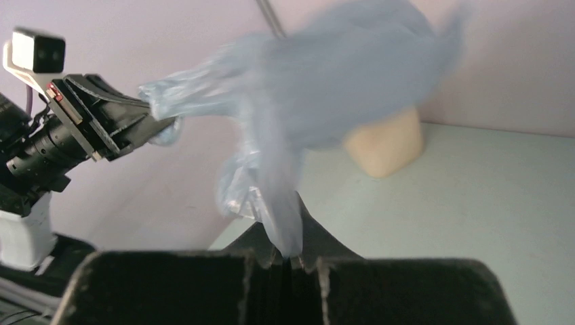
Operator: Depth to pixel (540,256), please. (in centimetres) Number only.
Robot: 49.0
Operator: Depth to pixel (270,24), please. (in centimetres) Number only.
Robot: 96.0
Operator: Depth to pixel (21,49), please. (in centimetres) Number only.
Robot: 28.8
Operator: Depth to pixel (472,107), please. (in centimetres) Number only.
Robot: 74.4
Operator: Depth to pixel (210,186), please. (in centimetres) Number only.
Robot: 95.8
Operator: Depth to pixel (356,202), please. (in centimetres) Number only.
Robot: 75.3
